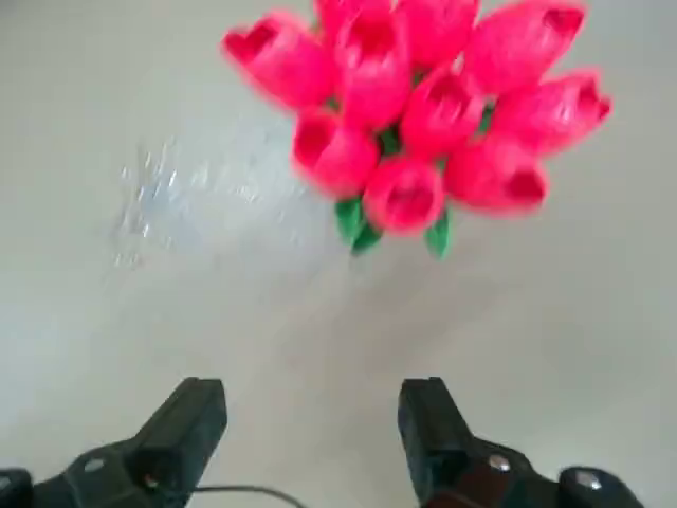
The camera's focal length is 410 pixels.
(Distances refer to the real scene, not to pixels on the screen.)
Q: How far is it from the spot at column 77, row 453 over to the spot at column 516, row 276?
A: 639 millimetres
Q: Can you tell how far the spot at column 626, row 220 is from the camera?
A: 496 millimetres
Q: depth from camera for the spot at column 77, row 453
A: 565 millimetres
